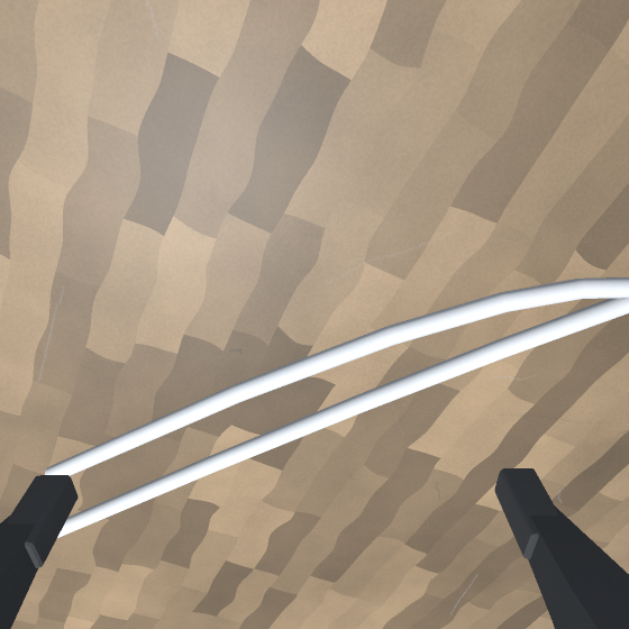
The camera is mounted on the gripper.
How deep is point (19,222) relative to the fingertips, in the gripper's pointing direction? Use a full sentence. Measured along the approach axis, the fingertips are short of point (19,222) by 4.6 cm.
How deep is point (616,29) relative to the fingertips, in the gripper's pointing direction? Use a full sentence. Measured along the approach axis, the fingertips are short of point (616,29) by 4.5 cm.
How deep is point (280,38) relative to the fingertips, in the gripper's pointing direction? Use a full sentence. Measured along the approach axis, the fingertips are short of point (280,38) by 4.5 cm.
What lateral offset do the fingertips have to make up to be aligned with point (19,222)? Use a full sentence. Measured sideways from the fingers, the position of point (19,222) is 7.7 cm to the left.
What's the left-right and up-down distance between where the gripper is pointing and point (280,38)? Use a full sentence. Aligning the claw with point (280,38) in the gripper's own frame takes 0.0 cm to the left and 10.1 cm up.
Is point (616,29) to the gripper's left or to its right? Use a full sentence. For alignment with point (616,29), the direction of travel is right.
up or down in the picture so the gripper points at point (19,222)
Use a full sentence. In image space, the end effector points at point (19,222) after moving up.
